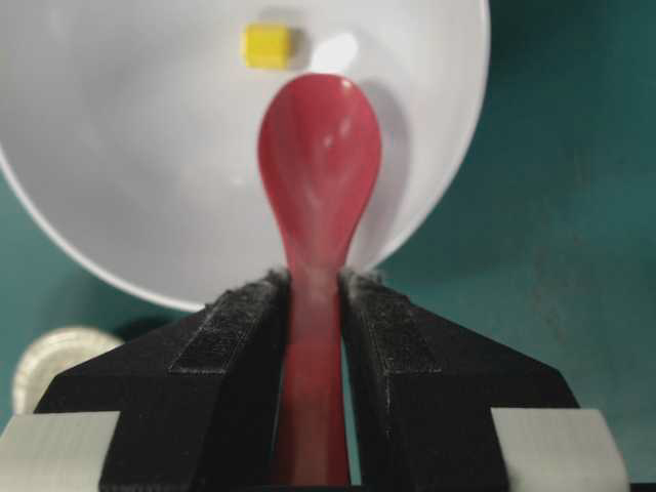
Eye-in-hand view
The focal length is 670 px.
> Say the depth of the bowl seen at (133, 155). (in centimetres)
That's 22.5 centimetres.
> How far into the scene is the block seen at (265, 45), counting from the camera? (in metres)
It's about 0.217 metres away.
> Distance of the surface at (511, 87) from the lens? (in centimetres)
Approximately 24.1 centimetres.
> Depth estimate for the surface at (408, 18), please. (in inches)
Around 8.5 inches.
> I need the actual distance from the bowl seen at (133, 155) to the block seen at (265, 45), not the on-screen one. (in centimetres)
roughly 5.8 centimetres
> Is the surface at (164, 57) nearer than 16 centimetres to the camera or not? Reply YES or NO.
NO
